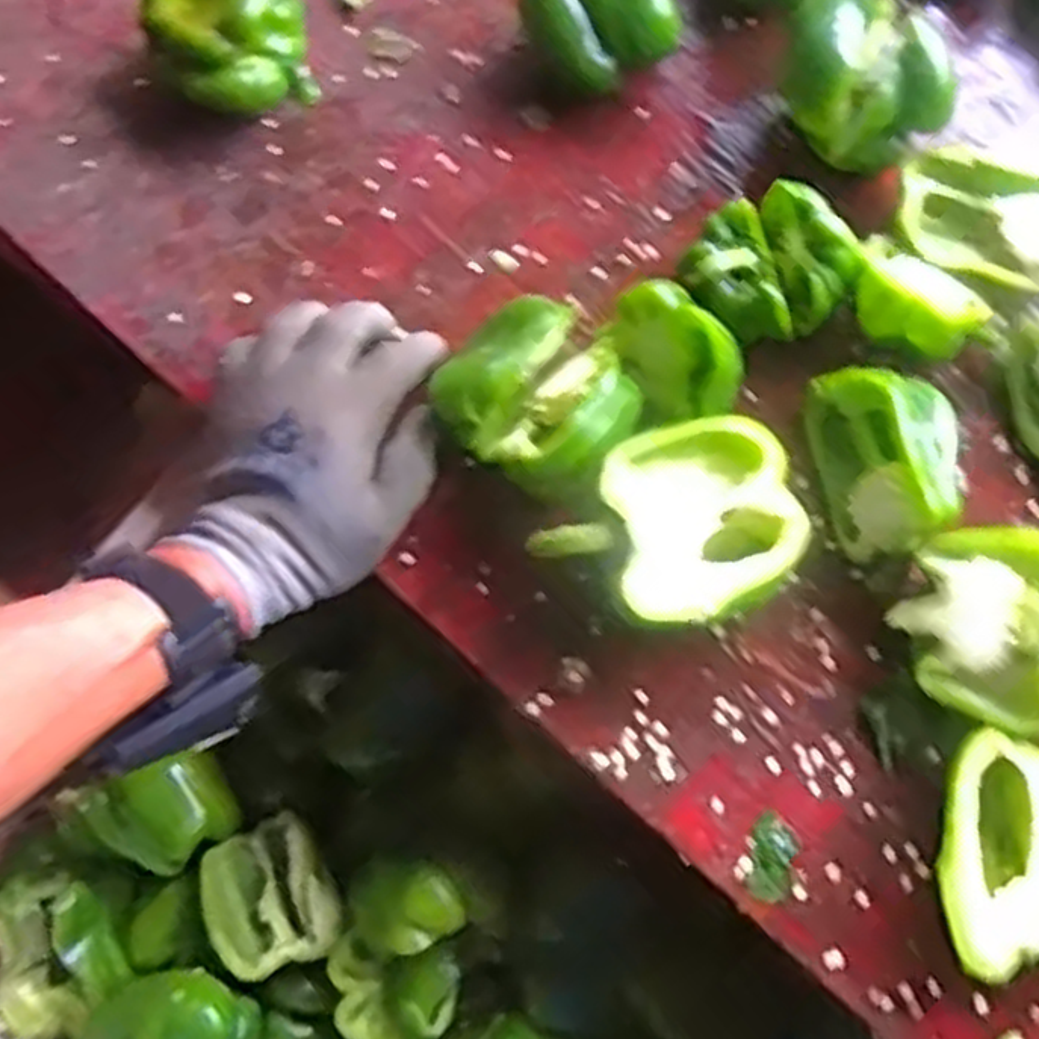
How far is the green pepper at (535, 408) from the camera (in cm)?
48.6
